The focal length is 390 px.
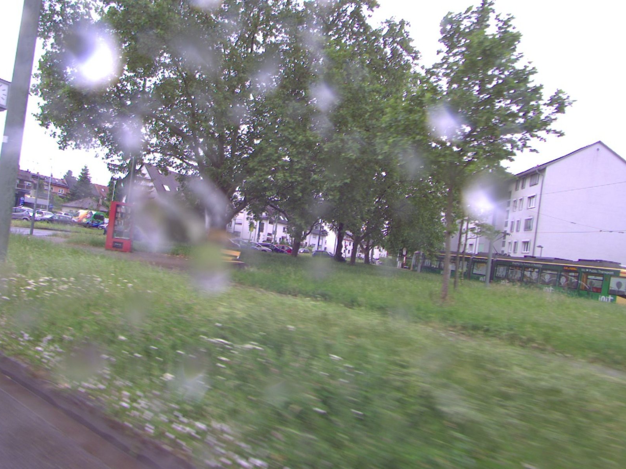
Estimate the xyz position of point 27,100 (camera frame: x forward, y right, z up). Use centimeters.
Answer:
(707, -538, 243)

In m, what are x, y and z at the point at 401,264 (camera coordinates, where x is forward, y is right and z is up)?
(67.40, 15.08, -5.00)

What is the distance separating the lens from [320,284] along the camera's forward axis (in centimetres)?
1316

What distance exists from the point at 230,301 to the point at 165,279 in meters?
1.93

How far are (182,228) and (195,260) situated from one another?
5316cm

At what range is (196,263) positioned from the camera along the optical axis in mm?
17877

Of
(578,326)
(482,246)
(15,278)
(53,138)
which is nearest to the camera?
(15,278)

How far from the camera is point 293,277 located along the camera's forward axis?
14492mm

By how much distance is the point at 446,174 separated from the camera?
1395 centimetres

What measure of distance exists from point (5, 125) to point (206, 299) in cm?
473

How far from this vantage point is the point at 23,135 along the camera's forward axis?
703cm

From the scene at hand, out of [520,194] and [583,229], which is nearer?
[583,229]

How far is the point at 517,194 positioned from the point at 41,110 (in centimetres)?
5268

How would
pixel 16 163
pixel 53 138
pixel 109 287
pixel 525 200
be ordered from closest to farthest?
pixel 109 287, pixel 16 163, pixel 53 138, pixel 525 200

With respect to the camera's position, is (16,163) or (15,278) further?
(16,163)

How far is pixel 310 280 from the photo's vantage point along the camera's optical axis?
48.2 ft

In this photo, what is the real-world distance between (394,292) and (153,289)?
10.0m

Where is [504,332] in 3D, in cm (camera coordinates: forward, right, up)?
(874, 424, -211)

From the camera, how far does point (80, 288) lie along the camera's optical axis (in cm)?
597

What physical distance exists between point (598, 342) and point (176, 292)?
8896 mm

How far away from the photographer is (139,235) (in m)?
29.1

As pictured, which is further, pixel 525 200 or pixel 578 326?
pixel 525 200

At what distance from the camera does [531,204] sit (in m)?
48.5
